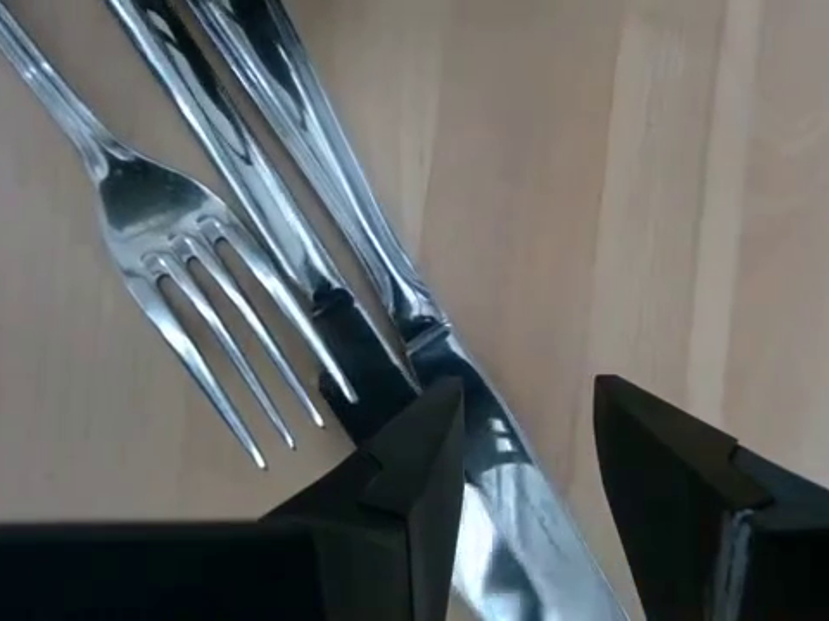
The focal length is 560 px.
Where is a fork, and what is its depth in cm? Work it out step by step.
Location: (164, 218)
Edges: (106, 241), (192, 177)
Apparent span = sqrt((192 - 106)^2 + (241 - 177)^2) = 107 px
True span ≈ 2.3 cm
Depth = focal length * true span / apparent span = 560 * 2.3 / 107 = 12.0 cm
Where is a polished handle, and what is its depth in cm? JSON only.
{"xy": [249, 28], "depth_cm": 12.7}
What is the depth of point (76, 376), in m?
0.119
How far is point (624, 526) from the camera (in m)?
0.090
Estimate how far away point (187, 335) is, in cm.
12.4
